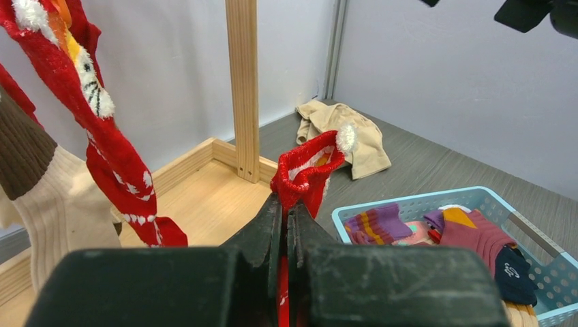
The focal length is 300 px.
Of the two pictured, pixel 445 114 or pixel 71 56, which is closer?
pixel 71 56

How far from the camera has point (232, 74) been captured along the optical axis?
48.6 cm

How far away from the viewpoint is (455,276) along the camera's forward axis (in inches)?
1.27

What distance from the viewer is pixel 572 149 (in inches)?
23.91

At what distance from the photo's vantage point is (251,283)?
0.148ft

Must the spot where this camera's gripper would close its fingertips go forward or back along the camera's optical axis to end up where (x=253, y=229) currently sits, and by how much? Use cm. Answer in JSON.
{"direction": "back", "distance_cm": 5.3}

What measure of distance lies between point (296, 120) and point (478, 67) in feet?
1.51

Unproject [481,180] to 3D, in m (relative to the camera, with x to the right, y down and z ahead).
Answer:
(0.435, 0.035, 0.659)

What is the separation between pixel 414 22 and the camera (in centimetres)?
72.5

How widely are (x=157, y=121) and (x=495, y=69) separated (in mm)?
740

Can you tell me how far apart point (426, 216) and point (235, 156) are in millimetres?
377

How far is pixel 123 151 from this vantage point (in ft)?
0.59

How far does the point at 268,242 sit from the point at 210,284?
0.05 metres

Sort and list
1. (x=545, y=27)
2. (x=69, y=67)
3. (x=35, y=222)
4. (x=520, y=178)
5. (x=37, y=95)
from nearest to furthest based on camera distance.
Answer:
(x=69, y=67) < (x=35, y=222) < (x=37, y=95) < (x=545, y=27) < (x=520, y=178)

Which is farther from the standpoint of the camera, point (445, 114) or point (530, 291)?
point (445, 114)

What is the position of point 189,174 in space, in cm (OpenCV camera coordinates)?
(-20.5, 1.9, 60.7)

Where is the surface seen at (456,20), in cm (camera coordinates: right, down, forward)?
(38.2, -32.9, 66.3)

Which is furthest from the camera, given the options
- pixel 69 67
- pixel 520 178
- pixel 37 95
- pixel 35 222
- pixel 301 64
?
pixel 301 64

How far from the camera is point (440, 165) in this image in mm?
702

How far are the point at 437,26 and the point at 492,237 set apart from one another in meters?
0.52

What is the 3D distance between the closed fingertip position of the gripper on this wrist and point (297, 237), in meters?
0.06

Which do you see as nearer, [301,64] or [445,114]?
[445,114]

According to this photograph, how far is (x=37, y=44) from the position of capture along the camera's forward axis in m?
0.12

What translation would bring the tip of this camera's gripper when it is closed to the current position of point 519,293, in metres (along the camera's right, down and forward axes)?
(0.268, 0.130, 0.186)

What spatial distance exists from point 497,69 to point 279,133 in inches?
20.49

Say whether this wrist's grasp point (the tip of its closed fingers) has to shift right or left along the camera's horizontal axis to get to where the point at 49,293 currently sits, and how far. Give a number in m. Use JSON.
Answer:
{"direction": "left", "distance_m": 0.024}

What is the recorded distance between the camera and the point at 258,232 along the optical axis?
9.3 cm
